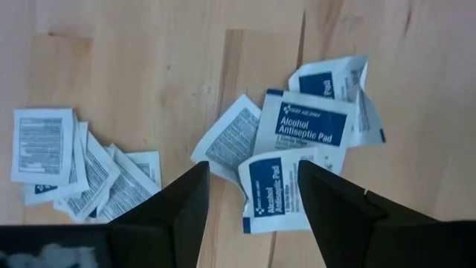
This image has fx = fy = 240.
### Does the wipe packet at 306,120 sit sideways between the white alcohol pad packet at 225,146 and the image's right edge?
Yes.

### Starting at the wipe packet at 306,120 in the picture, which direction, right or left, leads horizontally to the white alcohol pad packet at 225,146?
Left.

